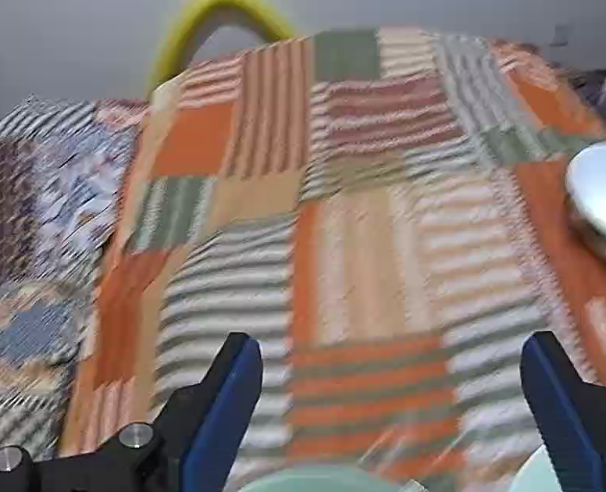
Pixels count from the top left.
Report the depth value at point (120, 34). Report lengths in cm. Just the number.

134.0

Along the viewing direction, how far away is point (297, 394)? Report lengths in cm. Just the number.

33.9

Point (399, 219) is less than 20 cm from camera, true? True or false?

False

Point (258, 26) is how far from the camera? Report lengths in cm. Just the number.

140.1

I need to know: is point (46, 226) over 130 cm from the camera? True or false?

False

